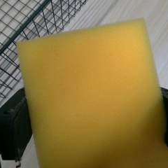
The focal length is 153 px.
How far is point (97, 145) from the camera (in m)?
0.074
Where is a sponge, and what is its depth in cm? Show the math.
Pixel: (92, 97)
Edges: (31, 117), (160, 92)
Apparent size = sqrt((160 - 31)^2 + (117 - 92)^2) = 131 px
True size ≈ 6.8 cm
Distance = focal length * true size / apparent size = 153 * 6.8 / 131 = 7.9 cm
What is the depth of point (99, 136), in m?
0.074
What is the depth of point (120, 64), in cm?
7.4
